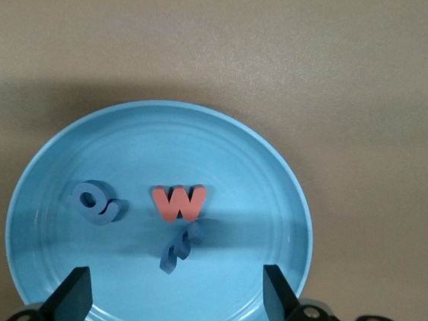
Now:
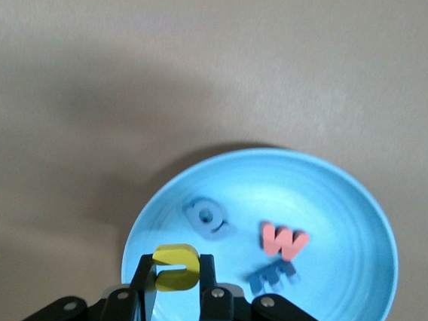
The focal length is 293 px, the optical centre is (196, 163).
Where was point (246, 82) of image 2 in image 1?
[79, 41]
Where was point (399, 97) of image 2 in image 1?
[253, 7]
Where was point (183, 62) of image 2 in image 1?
[4, 39]
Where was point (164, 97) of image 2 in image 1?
[0, 84]
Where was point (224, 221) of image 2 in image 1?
[112, 198]
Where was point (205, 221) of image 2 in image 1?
[89, 204]
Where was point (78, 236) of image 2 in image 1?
out of view
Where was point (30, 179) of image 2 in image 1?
out of view
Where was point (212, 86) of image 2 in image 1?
[45, 57]
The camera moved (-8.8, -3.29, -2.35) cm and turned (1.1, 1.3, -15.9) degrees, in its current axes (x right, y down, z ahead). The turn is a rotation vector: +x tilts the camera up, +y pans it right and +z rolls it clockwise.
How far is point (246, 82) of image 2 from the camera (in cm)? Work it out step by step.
Match in image 1: (79, 41)
Lens distortion: small
With the camera's turn undone = (79, 41) rotated by (-1.1, -1.3, 15.9) degrees = (110, 18)
Disparity in x = 110 - 246 = -136 px
Pixels from centre = 110 - 196 = -86 px
Depth = (focal length × move right - pixels from centre × move ahead) / disparity = (293 × (-8.8) - (-86) × (-2.35)) / (-136) = (-2578.4 - 202.1) / (-136) = -2780.5 / (-136) = 20.4 cm
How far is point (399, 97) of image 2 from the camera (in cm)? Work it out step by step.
Match in image 1: (253, 7)
Lens distortion: small
With the camera's turn undone = (253, 7) rotated by (-1.1, -1.3, 15.9) degrees = (285, 35)
Disparity in x = 285 - 399 = -114 px
Pixels from centre = 285 - 196 = 89 px
Depth = (focal length × move right - pixels from centre × move ahead) / disparity = (293 × (-8.8) - 89 × (-2.35)) / (-114) = (-2578.4 - (-209.15)) / (-114) = -2369.25 / (-114) = 20.8 cm
